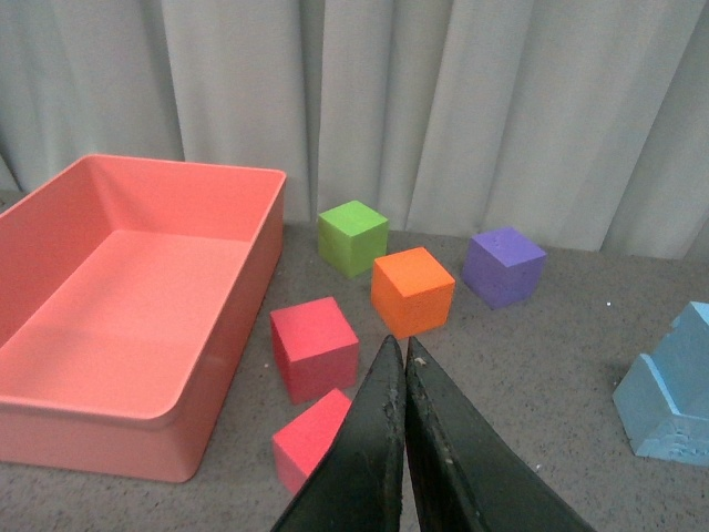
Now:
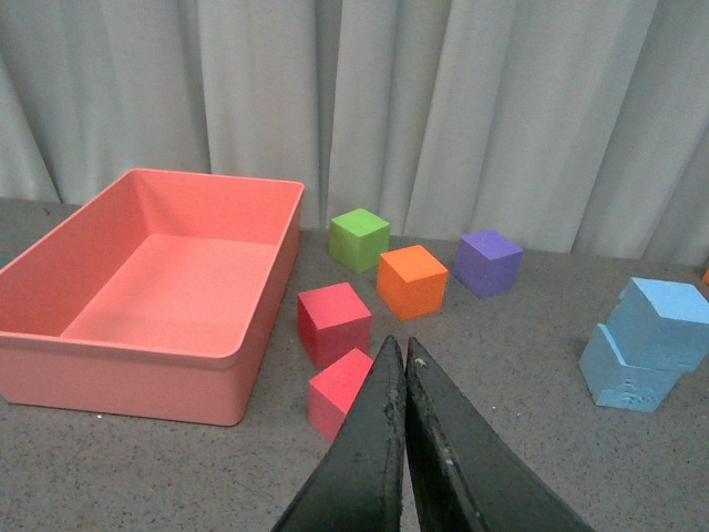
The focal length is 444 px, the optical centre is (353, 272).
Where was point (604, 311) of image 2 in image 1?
[642, 328]
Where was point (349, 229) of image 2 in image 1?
[339, 227]
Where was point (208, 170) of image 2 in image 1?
[181, 155]
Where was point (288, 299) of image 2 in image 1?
[266, 311]
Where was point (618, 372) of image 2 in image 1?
[668, 422]
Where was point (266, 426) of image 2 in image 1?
[224, 483]
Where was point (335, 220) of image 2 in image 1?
[323, 215]
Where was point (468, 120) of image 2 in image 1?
[483, 96]
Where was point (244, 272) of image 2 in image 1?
[217, 276]
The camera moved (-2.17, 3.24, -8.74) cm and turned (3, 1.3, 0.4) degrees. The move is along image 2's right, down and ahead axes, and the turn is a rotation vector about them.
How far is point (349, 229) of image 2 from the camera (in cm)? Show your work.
In image 1: (339, 227)
Lens distortion: small
With the camera's turn undone = (339, 227) rotated by (-3, -1.3, -0.4) degrees = (329, 250)
Disparity in y = 250 - 229 = 21 px
Pixels from centre = 250 - 272 = -22 px
Depth = (focal length × move down - pixels from centre × move ahead) / disparity = (444 × 3.24 - (-22) × (-8.74)) / 21 = (1438.56 - 192.28) / 21 = 1246.28 / 21 = 59.3 cm
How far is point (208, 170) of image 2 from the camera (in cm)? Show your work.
In image 1: (181, 155)
Lens distortion: small
With the camera's turn undone = (181, 155) rotated by (-3, -1.3, -0.4) degrees = (171, 180)
Disparity in x = 171 - 208 = -37 px
Pixels from centre = 171 - 353 = -182 px
Depth = (focal length × move right - pixels from centre × move ahead) / disparity = (444 × (-2.17) - (-182) × (-8.74)) / (-37) = (-963.48 - 1590.68) / (-37) = -2554.16 / (-37) = 69.0 cm
